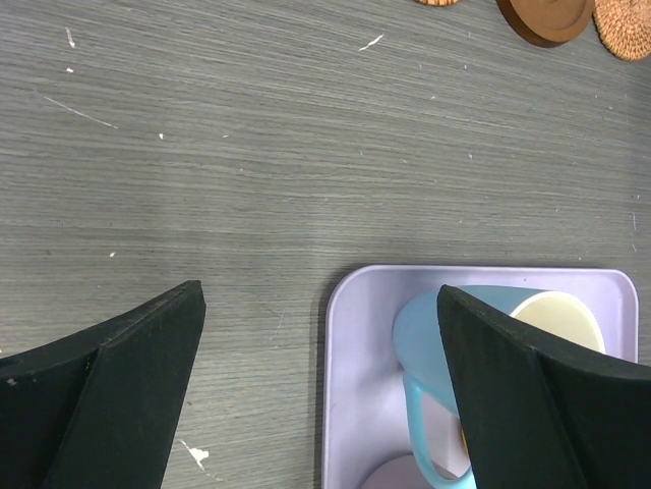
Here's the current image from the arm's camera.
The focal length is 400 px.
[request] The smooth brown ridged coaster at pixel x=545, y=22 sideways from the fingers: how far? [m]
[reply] 0.186m to the right
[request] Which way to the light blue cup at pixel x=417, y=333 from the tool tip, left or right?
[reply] Right
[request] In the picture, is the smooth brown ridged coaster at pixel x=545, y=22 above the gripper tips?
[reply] Yes
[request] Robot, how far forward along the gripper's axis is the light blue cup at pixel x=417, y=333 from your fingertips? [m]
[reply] Approximately 0.033m
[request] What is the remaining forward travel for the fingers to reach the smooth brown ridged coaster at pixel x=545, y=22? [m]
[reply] Approximately 0.274m
